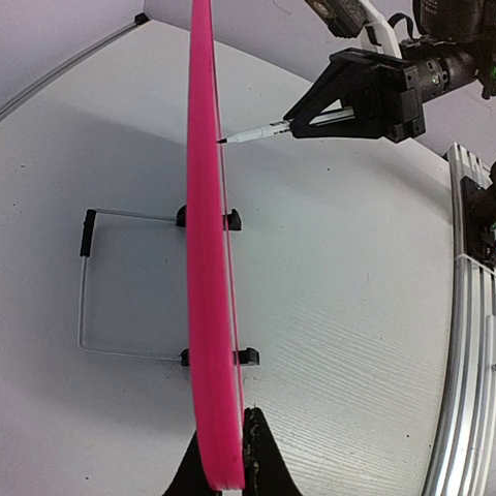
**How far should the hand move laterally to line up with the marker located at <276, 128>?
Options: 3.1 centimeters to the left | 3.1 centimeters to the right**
3.1 centimeters to the right

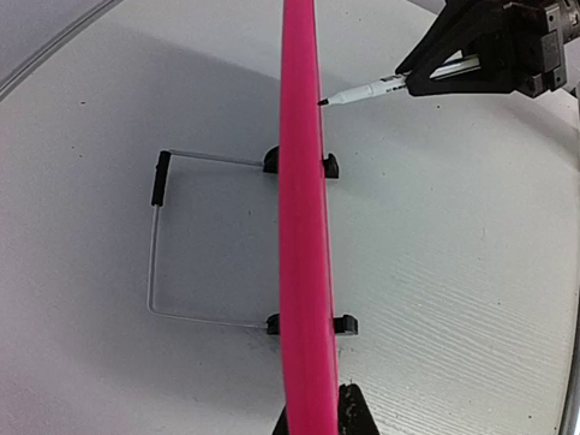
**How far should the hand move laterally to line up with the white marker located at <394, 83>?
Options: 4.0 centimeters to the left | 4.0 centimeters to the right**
4.0 centimeters to the right

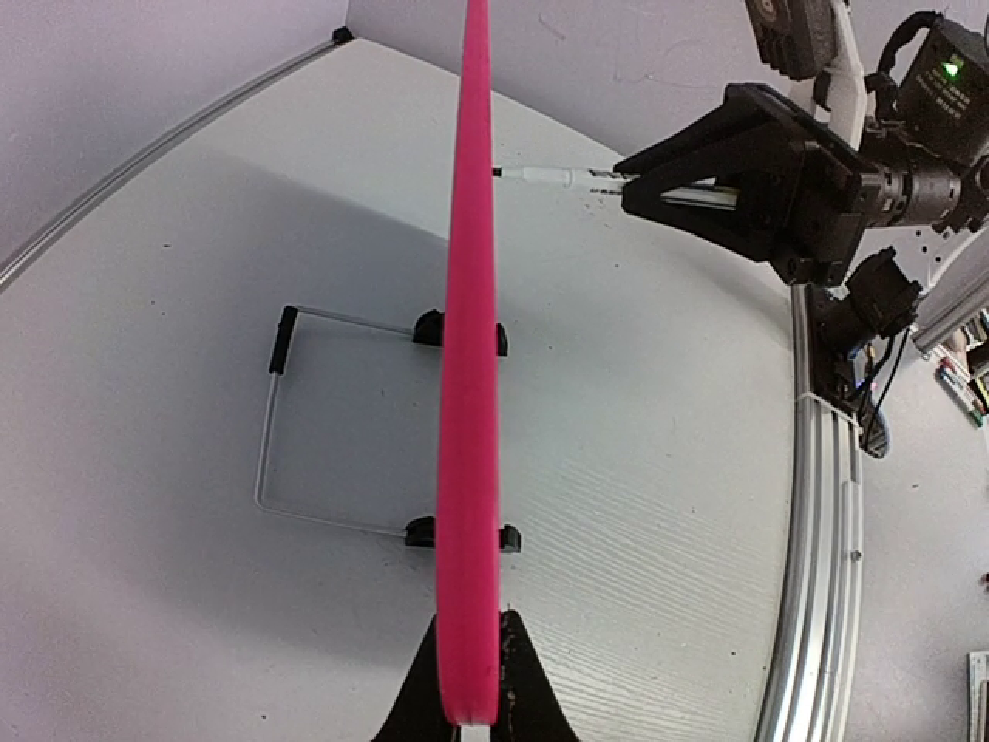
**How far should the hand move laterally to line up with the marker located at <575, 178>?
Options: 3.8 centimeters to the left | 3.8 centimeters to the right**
3.8 centimeters to the right

